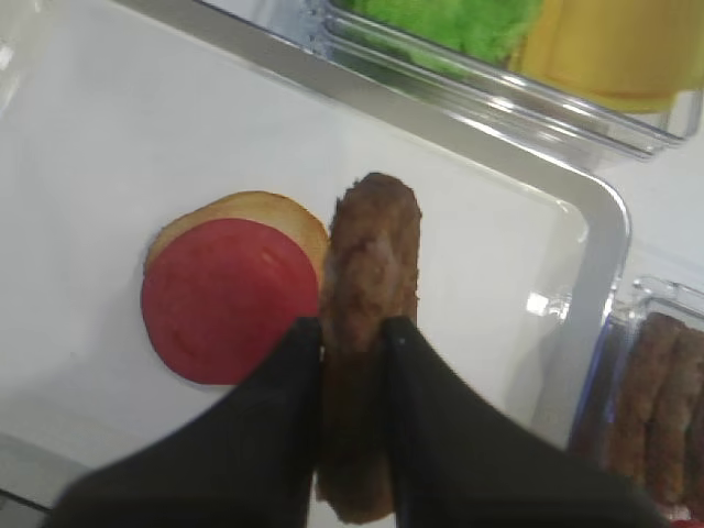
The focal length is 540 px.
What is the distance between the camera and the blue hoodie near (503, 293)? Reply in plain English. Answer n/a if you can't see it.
n/a

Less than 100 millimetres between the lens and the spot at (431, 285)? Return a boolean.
false

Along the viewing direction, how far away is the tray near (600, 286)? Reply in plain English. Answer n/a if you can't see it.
The tray near (600, 286) is at a depth of 303 millimetres.

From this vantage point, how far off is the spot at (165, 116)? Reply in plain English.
The spot at (165, 116) appears at a camera distance of 295 millimetres.

